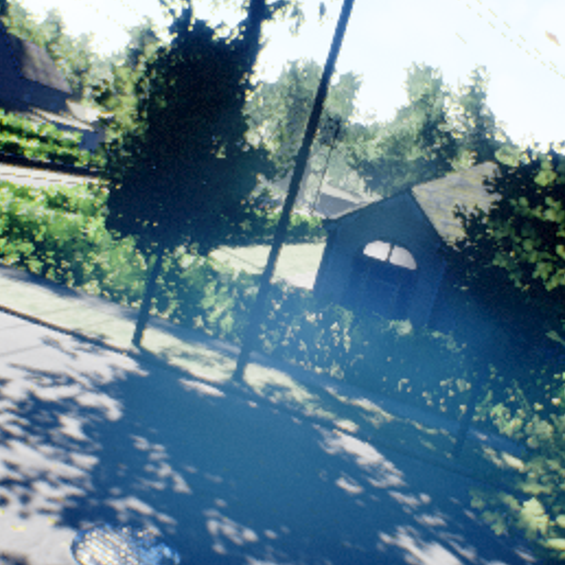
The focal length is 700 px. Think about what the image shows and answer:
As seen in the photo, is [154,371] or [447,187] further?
[447,187]

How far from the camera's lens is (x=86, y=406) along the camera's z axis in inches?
454

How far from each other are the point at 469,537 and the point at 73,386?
686 cm

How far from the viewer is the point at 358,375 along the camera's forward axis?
18.3 metres

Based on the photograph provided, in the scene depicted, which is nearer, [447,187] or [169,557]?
[169,557]

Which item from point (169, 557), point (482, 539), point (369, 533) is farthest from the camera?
point (482, 539)

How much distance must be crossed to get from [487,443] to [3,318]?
10555mm

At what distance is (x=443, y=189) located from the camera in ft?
93.9

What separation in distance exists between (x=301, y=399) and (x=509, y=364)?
14.0 ft

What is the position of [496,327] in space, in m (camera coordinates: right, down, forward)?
(3.86, 0.80, 12.31)

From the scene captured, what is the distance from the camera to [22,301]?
16173mm

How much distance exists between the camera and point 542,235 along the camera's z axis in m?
12.2

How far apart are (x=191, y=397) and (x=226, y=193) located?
13.6 ft

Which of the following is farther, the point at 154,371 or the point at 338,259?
the point at 338,259

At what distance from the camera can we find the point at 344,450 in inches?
503

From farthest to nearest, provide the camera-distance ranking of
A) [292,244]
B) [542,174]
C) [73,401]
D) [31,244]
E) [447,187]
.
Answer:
[292,244]
[447,187]
[31,244]
[73,401]
[542,174]

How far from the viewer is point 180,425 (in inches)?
464

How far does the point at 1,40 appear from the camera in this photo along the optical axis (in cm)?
7244

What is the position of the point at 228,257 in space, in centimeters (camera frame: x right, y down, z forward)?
(-247, -126, 3458)

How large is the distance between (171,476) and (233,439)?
2059 mm

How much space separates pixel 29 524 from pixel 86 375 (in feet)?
17.0

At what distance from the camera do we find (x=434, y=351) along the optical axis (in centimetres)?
1623

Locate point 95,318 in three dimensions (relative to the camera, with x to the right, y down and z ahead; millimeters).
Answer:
(-4159, 796, 16404)
